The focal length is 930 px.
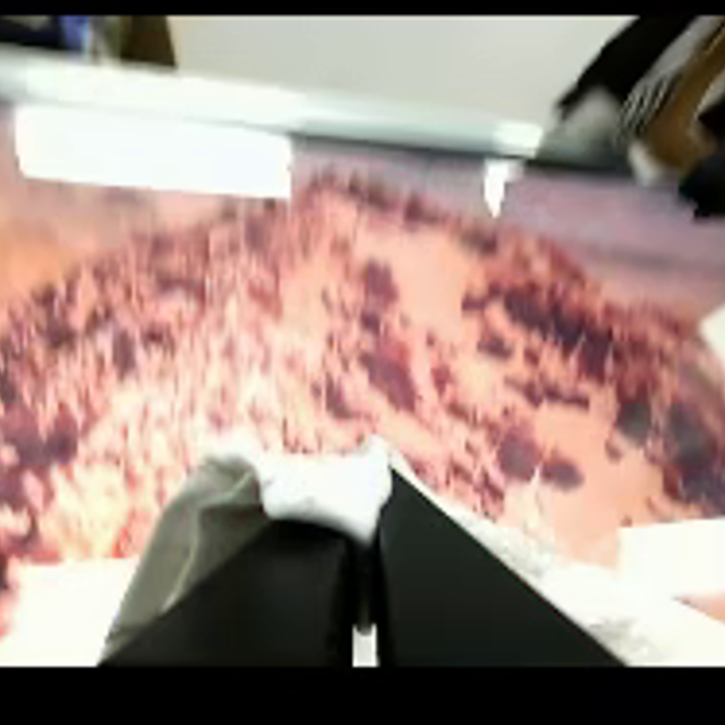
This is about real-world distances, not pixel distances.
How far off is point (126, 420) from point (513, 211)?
1.950 feet

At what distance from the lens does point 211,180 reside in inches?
39.06

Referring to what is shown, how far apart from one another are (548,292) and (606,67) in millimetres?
371

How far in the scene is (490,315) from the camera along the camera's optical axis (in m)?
1.007

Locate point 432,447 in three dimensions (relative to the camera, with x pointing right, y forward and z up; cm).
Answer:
(6.4, 85.9, -7.8)

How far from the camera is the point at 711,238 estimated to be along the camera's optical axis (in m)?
1.262

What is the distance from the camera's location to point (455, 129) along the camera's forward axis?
47.42 inches

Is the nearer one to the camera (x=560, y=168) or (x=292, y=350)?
(x=292, y=350)

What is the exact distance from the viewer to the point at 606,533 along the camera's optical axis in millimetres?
874

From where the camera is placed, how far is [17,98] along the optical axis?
3.087ft

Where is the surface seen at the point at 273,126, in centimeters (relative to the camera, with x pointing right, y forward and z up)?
(-10.4, 108.1, 27.6)

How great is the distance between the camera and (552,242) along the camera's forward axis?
113.2 cm

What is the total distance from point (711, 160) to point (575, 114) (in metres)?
0.260

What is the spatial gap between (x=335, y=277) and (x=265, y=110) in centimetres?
26.6

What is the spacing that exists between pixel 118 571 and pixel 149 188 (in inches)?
16.95

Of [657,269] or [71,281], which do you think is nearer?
[71,281]

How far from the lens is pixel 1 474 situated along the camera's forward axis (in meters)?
0.690

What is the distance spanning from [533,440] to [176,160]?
47.1 cm

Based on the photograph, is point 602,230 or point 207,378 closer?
point 207,378

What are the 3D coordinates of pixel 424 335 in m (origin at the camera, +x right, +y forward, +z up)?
(0.063, 0.950, 0.028)

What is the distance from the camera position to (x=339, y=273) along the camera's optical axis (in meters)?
0.966
